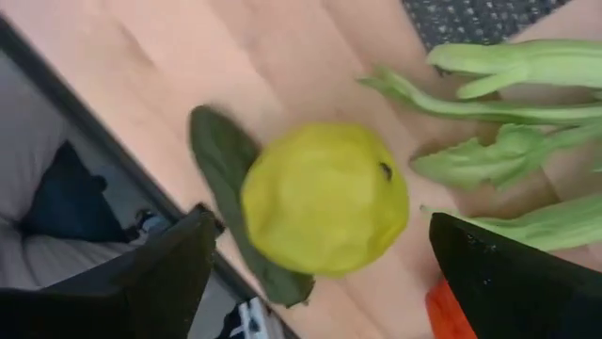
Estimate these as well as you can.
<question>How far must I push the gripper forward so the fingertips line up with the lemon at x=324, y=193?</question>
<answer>1.2 cm</answer>
